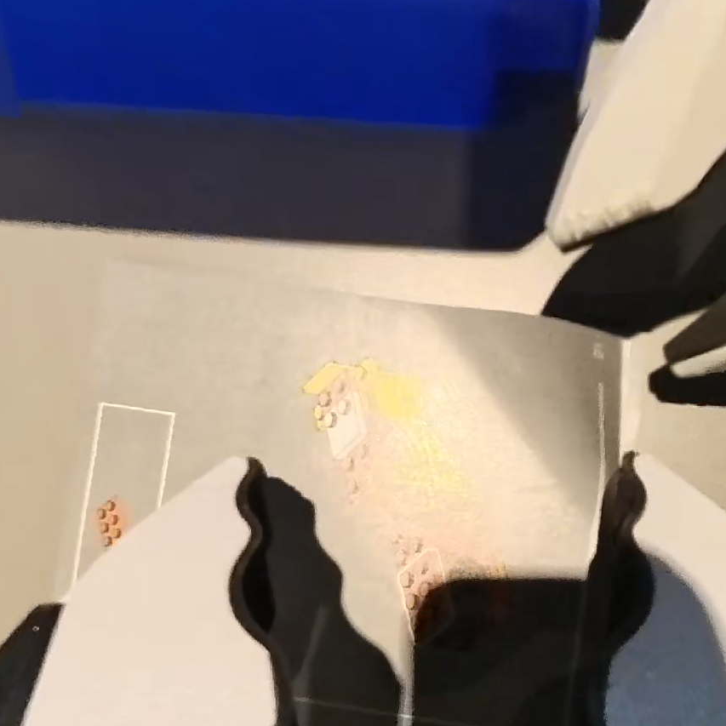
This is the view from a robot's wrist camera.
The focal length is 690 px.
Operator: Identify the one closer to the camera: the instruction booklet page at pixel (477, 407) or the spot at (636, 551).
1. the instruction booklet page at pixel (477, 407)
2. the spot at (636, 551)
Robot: 2
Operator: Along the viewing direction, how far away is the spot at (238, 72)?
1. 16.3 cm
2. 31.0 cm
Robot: 1
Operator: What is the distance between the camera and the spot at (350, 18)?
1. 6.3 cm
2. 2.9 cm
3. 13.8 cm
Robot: 3
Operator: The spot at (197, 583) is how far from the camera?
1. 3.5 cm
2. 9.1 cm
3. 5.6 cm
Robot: 2
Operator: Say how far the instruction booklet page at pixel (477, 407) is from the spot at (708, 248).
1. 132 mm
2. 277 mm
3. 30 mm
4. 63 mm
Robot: 4
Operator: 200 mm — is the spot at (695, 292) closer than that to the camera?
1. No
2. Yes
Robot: 2
